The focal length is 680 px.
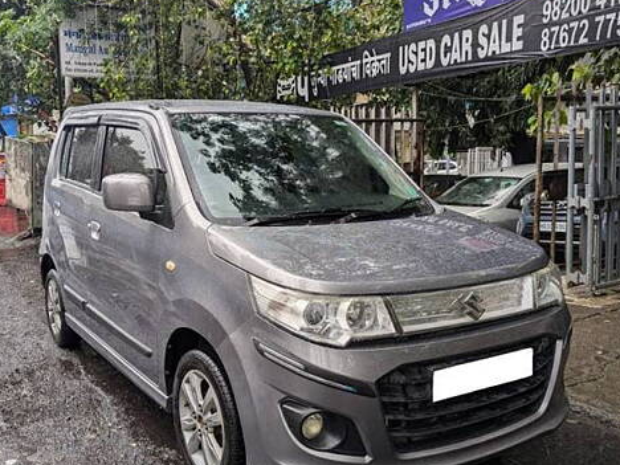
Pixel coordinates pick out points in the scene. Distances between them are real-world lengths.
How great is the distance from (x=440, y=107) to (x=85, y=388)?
10503 mm

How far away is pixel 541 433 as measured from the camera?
116 inches

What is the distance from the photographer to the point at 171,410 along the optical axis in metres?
3.40

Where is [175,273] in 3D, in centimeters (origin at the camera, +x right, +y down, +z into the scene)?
(-64, 20, 326)

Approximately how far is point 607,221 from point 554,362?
3.99 metres

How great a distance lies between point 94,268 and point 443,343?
2.55m

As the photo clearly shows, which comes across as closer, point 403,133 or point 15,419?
point 15,419

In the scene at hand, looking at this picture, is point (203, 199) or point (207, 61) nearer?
point (203, 199)

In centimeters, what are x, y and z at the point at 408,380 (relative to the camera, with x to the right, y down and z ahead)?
(38, 57, 260)

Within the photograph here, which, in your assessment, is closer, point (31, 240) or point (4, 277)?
point (4, 277)

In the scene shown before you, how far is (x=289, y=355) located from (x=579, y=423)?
230cm

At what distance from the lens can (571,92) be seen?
7.60 metres

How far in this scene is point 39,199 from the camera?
11.3m

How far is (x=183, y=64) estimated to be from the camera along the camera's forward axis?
11.4 meters

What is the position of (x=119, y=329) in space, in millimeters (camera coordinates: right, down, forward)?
(-1098, 559, 3950)

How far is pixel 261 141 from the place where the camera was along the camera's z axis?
3802 millimetres

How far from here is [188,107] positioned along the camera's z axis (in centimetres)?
396

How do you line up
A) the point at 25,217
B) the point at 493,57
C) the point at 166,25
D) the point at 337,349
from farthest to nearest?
the point at 25,217, the point at 166,25, the point at 493,57, the point at 337,349

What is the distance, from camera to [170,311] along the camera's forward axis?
129 inches

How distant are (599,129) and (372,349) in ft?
15.8

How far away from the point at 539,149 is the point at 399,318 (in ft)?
16.6

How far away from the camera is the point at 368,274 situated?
106 inches

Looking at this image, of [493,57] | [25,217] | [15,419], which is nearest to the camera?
[15,419]
